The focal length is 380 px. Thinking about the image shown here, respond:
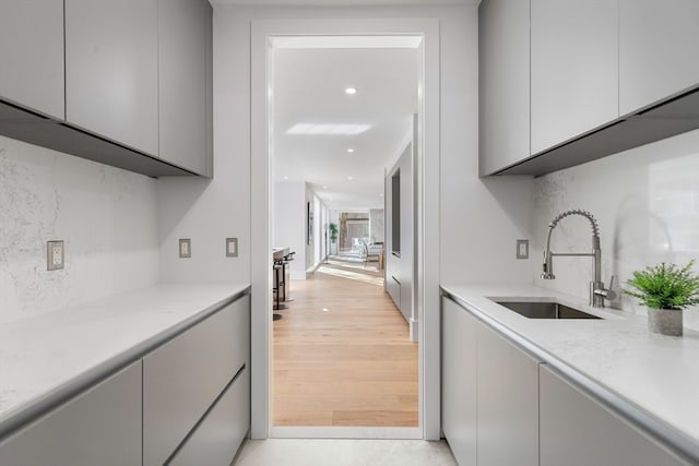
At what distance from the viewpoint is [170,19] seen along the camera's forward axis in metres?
1.66

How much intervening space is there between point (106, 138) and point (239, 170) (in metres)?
0.95

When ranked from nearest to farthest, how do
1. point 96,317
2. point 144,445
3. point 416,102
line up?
point 144,445, point 96,317, point 416,102

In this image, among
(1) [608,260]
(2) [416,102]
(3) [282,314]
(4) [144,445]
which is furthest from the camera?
(3) [282,314]

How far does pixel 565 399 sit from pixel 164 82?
70.7 inches

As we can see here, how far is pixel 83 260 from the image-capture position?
5.22 feet

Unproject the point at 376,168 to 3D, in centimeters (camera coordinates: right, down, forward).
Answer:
(52, -125, 741)

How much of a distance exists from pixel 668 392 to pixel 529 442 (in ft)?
1.64

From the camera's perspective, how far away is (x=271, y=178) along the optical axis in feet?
7.29

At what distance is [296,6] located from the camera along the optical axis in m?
2.13

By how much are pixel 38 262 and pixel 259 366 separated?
1168 mm

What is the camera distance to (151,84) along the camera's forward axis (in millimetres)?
1507

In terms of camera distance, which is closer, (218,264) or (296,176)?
(218,264)

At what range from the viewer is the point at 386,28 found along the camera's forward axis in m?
2.11

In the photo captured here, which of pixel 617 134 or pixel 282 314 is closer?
pixel 617 134

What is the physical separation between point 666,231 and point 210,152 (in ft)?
6.80

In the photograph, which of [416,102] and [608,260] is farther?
[416,102]

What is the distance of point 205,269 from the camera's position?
2174mm

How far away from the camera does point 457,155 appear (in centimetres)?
218

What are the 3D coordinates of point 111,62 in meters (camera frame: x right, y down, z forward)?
(-0.78, -0.56, 1.25)

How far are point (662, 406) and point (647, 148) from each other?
107 centimetres

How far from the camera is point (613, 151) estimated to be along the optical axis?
4.85 feet

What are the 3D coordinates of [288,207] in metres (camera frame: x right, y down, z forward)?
(-1.49, -0.62, 9.42)
